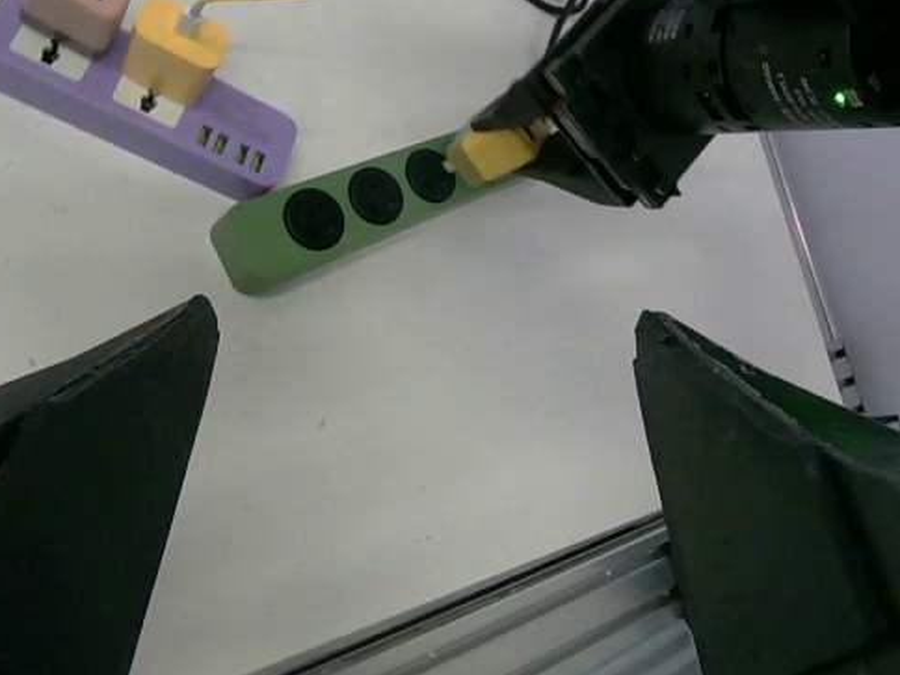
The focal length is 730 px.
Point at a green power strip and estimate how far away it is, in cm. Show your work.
Pixel: (300, 227)
Opposite edges: (340, 172), (371, 244)
Span in the image = sqrt((371 - 340)^2 + (244 - 172)^2) = 78 px
Actual span: about 4.6 cm
Depth = focal length * actual span / span in the image = 730 * 4.6 / 78 = 43.1 cm
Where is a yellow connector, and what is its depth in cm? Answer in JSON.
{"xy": [172, 64], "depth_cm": 35.6}
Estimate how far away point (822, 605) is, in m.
0.07
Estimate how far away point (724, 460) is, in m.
0.10
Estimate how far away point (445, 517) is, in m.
0.43
